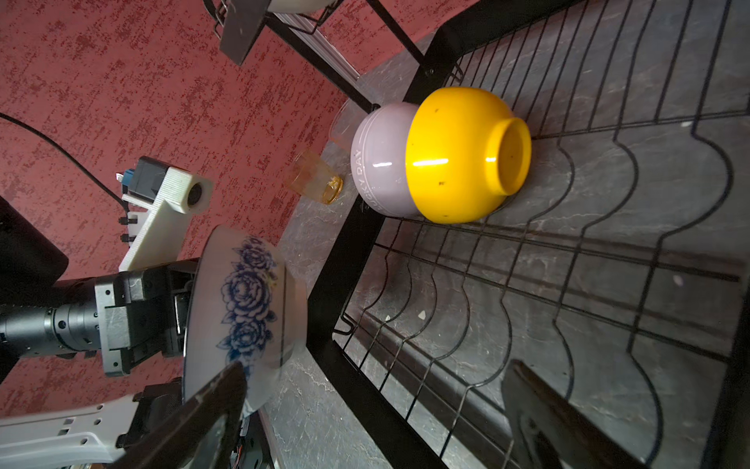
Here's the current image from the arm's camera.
Would a gripper entering from the right border of the photo reach the dish rack near (595, 284) sooner than one entering from the left border?

Yes

If the dish rack near (595, 284) were shoved to the left across the picture, would it head toward the edge or the middle?

The middle

Would you need to subtract from the blue-white floral bowl near (248, 301)'s x-coordinate to reach the centre's x?

No

